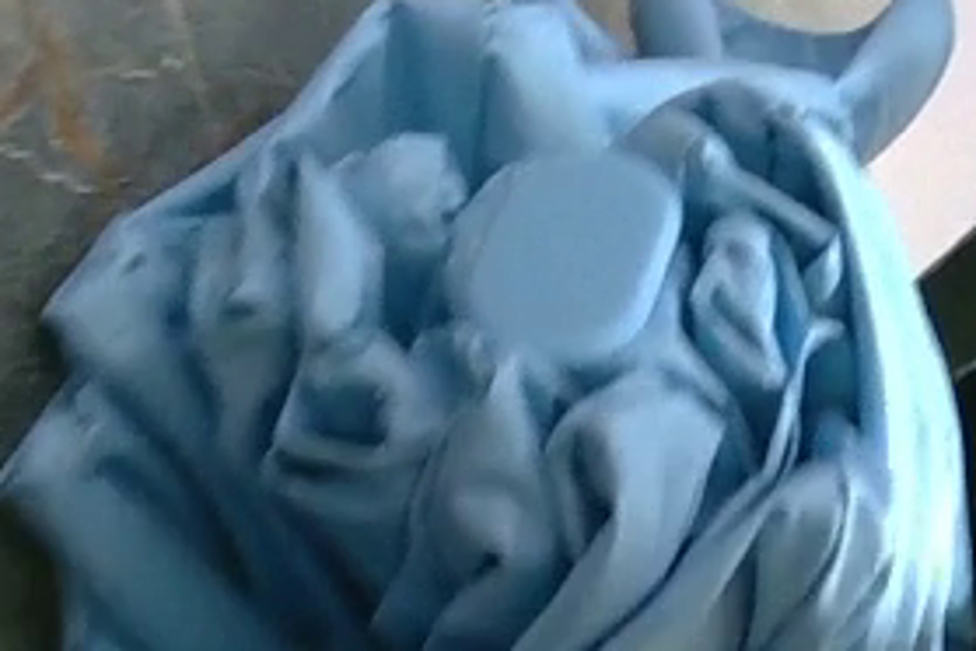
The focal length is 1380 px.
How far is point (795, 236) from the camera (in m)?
0.124
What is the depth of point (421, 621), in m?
0.122
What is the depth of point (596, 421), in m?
0.111
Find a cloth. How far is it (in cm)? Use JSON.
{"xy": [491, 470], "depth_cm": 11.3}
